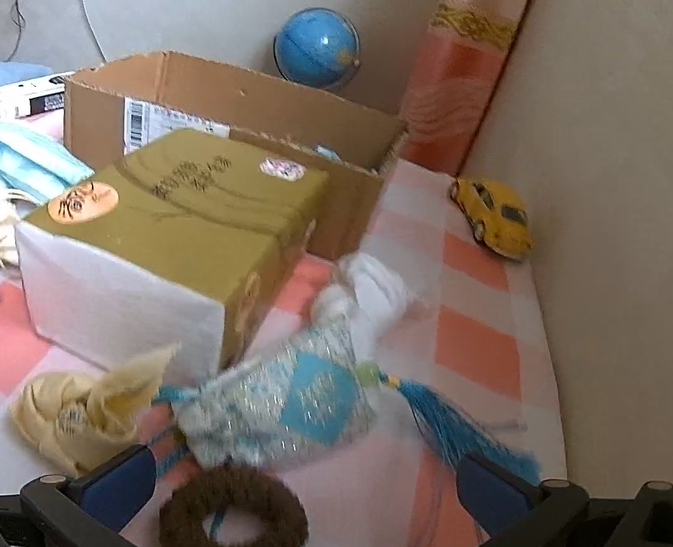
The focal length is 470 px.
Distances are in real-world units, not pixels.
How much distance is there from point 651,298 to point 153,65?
0.408m

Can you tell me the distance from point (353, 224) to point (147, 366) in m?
0.169

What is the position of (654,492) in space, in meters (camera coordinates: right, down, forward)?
(0.067, 0.042, 0.073)

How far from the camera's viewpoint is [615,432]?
0.193 metres

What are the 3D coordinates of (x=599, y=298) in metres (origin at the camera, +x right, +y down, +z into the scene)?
(0.163, 0.010, 0.259)

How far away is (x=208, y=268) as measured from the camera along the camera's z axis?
0.158 meters

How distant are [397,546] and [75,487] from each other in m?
0.118

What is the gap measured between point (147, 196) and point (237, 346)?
72 millimetres

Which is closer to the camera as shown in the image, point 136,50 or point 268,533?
point 268,533

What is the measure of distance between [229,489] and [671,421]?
7.14 inches

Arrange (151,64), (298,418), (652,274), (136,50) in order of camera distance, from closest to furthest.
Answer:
(298,418) < (652,274) < (151,64) < (136,50)

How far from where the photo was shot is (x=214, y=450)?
0.150 m

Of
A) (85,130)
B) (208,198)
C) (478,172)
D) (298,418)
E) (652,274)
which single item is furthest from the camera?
(478,172)

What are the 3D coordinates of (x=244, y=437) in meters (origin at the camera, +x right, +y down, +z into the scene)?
(-0.032, 0.056, 0.154)

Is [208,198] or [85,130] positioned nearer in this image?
[208,198]

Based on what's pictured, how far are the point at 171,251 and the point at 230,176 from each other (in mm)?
67

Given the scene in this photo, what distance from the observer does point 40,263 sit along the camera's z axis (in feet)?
0.513

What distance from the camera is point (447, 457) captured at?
189 millimetres

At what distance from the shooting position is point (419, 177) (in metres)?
0.469

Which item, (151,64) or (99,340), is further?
(151,64)

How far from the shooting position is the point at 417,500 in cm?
17.0

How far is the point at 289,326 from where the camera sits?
0.766 feet

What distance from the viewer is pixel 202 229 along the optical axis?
174mm
